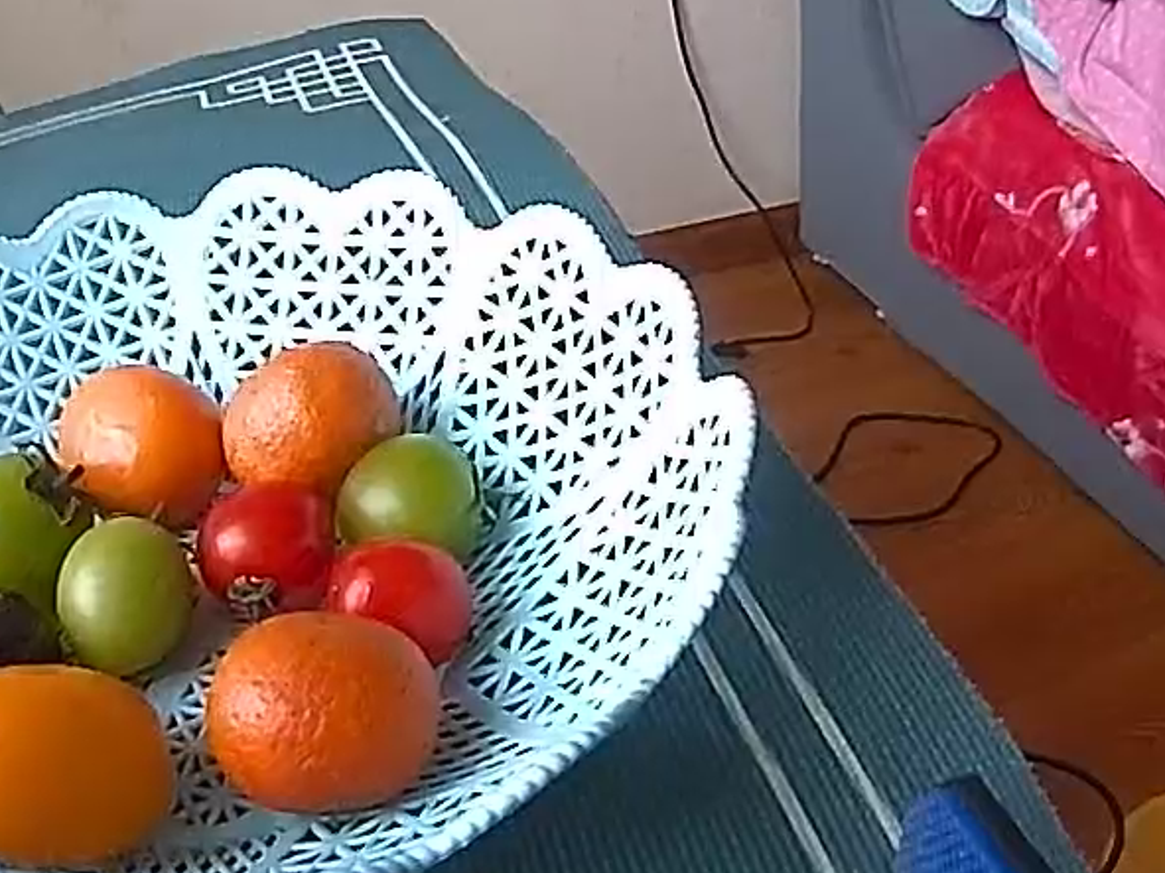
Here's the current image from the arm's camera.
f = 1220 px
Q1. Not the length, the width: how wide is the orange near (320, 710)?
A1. 3.8 cm

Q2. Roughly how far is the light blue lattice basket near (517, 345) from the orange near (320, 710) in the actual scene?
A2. 11.5 cm

